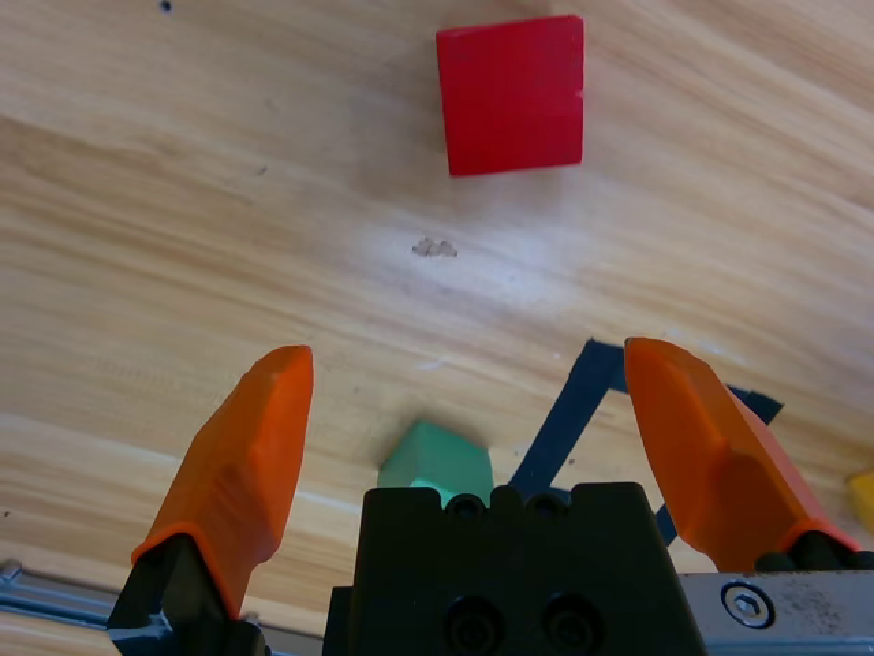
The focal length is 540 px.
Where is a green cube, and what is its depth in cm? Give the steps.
Position in the image: (437, 462)
Endpoints: (393, 451), (493, 479)
Apparent size = √((493 − 393)² + (479 − 451)²) = 104 px
Physical size ≈ 4.9 cm
Distance from the camera = focal length × physical size ÷ apparent size = 540 × 4.9 ÷ 104 = 25.4 cm
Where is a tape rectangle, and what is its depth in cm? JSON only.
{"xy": [574, 410], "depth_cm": 25.1}
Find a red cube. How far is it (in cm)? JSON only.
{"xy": [511, 93], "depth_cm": 15.1}
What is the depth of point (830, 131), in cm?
19.3
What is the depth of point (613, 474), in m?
0.27
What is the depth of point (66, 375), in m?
0.24
